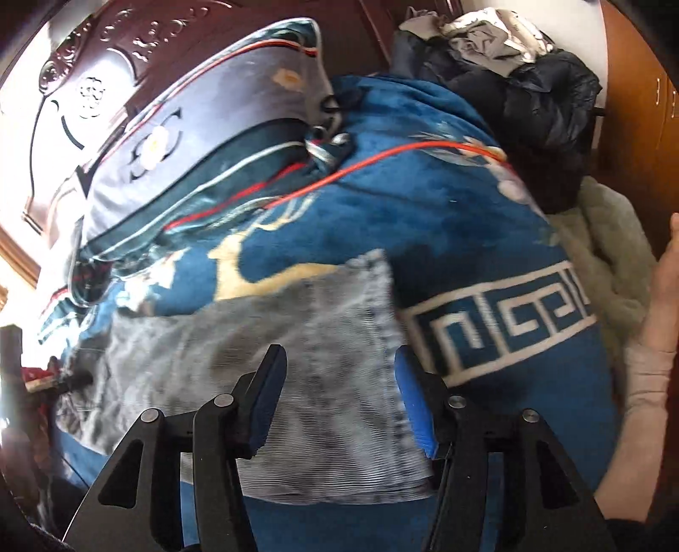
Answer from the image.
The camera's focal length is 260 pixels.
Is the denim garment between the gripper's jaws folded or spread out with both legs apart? The denim garment is folded into a long strip.
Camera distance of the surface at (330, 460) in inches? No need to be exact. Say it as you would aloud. Five inches.
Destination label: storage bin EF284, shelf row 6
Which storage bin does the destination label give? The label gives storage bin EF284.
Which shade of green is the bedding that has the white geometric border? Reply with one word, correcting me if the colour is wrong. Blue
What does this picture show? A black two-jawed gripper is held over a denim garment on a patterned bed, with a pillow, a carved headboard and a pile of clothes behind it, and a person's arm at the right.
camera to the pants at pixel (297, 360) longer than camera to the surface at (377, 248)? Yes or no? No.
